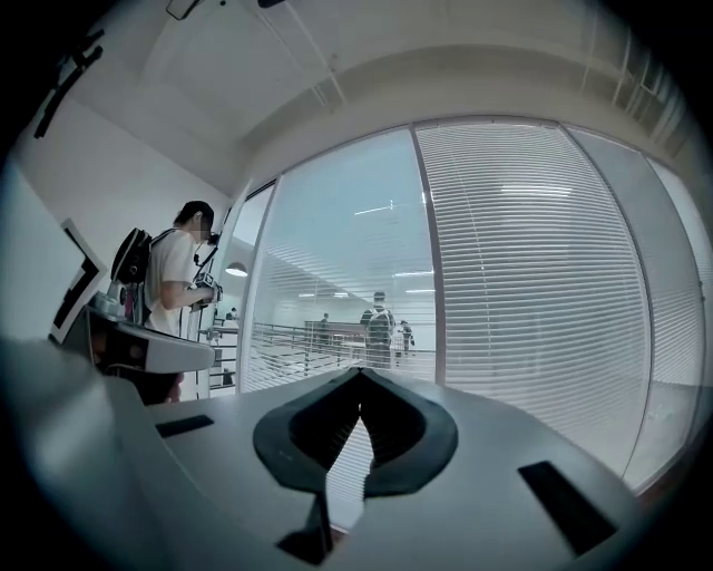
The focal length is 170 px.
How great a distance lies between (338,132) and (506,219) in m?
1.198

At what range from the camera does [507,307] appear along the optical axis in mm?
411

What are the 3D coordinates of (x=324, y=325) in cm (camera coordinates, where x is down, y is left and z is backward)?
(15.5, 12.2, -60.9)

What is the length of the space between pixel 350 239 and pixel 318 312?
1.099 feet

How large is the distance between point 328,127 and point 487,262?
141.1 cm

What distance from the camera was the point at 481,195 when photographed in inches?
22.16

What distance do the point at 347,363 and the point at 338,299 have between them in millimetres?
230

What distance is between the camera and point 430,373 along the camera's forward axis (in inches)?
16.74

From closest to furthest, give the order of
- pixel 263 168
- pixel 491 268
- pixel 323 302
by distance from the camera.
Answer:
pixel 491 268 → pixel 323 302 → pixel 263 168

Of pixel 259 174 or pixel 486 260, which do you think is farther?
pixel 259 174

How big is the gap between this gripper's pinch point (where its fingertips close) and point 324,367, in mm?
532

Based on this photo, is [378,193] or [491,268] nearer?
[491,268]

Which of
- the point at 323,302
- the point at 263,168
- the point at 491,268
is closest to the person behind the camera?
the point at 491,268

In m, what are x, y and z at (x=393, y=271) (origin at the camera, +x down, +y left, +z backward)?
(-0.042, -0.129, -0.589)

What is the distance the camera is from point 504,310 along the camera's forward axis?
1.353ft

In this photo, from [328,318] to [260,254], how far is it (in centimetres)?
63.1

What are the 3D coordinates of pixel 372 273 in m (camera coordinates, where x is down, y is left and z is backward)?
(-0.036, -0.056, -0.614)

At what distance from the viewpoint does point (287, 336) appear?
662 millimetres

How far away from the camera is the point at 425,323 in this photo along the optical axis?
0.486 m

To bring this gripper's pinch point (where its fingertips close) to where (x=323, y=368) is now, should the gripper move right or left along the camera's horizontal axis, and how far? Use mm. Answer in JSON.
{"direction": "left", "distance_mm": 115}

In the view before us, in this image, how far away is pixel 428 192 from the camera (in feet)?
2.129

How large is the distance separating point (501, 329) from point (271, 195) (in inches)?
58.17

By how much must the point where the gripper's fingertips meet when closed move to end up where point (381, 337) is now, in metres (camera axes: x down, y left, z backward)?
(0.119, -0.084, -0.414)

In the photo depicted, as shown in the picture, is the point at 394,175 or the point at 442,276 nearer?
the point at 442,276

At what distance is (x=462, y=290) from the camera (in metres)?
0.479

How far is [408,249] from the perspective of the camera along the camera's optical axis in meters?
0.600

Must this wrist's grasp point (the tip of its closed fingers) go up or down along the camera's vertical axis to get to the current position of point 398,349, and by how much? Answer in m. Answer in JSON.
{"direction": "down", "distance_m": 0.149}
